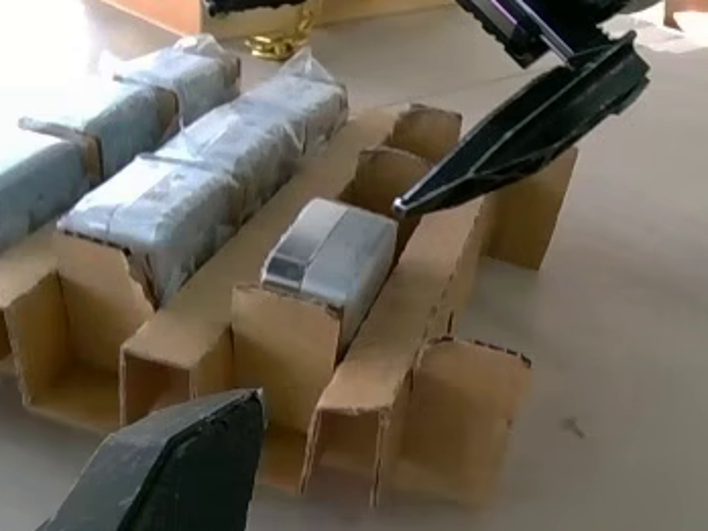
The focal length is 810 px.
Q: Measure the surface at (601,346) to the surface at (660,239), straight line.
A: Approximately 104 millimetres
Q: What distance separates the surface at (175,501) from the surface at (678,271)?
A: Approximately 291 millimetres
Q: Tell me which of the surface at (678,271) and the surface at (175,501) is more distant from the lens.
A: The surface at (678,271)
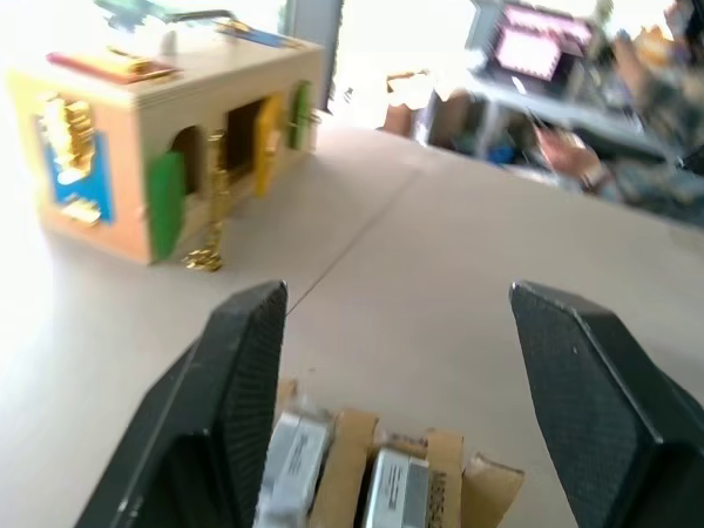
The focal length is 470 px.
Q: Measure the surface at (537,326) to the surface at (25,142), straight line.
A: Approximately 364 millimetres
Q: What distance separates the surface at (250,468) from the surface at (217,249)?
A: Approximately 299 millimetres
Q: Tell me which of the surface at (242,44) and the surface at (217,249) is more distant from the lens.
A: The surface at (242,44)
